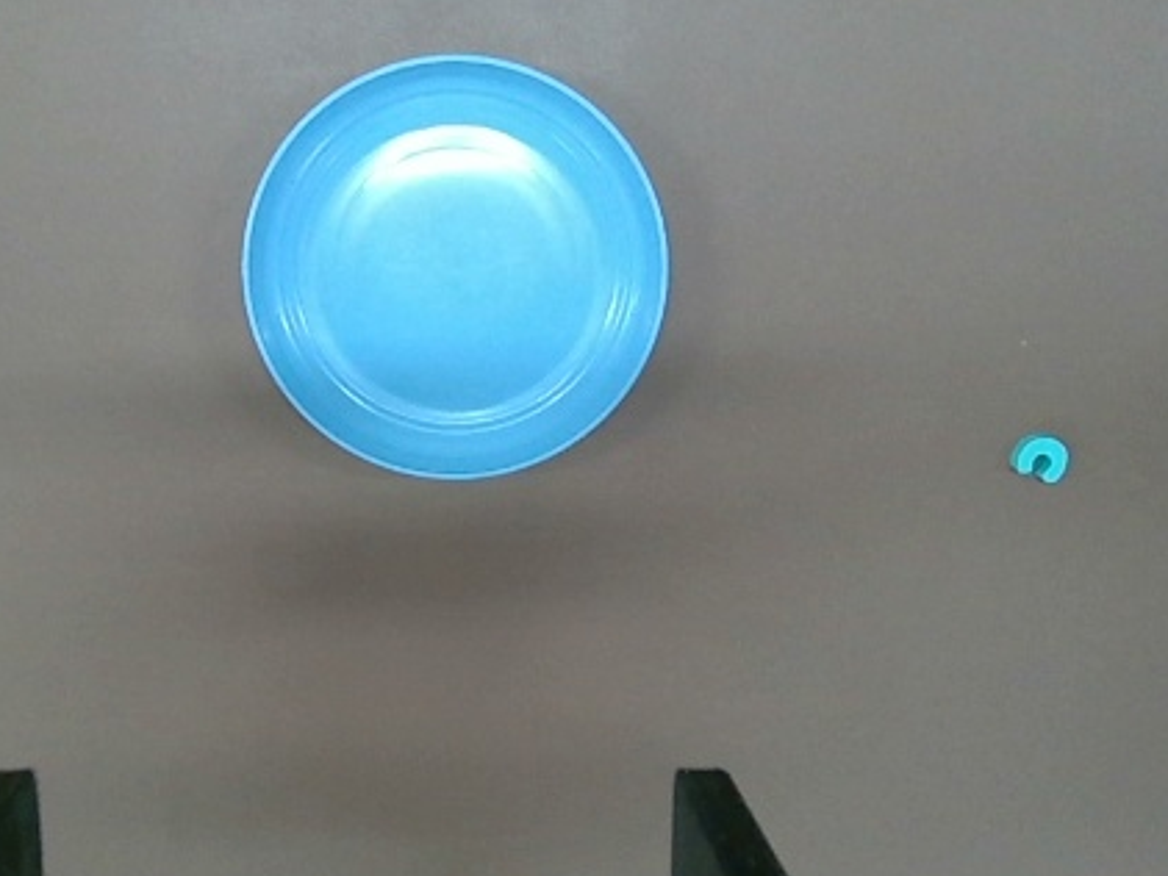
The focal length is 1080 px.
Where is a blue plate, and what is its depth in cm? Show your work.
Position in the image: (453, 264)
Edge pixels: (245, 267), (667, 267)
Apparent span = 667 - 245 = 422 px
Real span ≈ 19.7 cm
Distance from the camera = focal length · real span / apparent span = 1080 · 19.7 / 422 = 50.4 cm
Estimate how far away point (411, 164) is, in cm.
51.1
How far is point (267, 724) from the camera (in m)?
0.573
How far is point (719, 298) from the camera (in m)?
0.525
